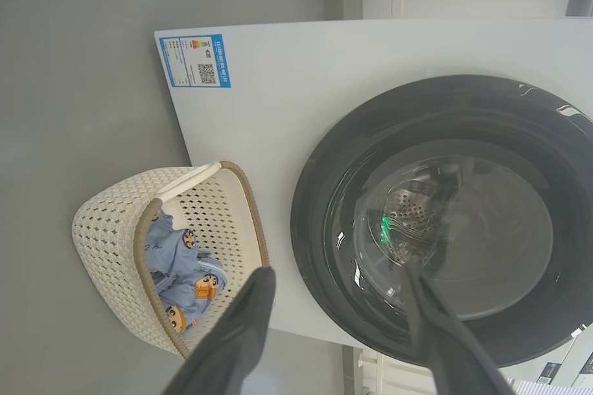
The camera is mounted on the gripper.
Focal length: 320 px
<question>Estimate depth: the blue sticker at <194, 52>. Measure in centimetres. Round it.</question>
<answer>42 cm</answer>
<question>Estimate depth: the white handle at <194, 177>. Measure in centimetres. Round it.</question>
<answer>37 cm</answer>
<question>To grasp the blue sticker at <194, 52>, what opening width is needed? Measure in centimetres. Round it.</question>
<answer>6 cm</answer>
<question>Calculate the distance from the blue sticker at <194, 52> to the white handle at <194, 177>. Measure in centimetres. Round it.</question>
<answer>18 cm</answer>
